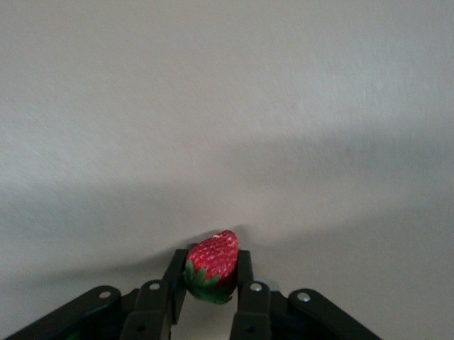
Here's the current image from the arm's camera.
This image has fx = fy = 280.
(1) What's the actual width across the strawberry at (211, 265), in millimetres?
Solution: I'd say 27 mm.
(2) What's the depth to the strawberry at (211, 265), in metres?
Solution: About 0.135 m from the camera.
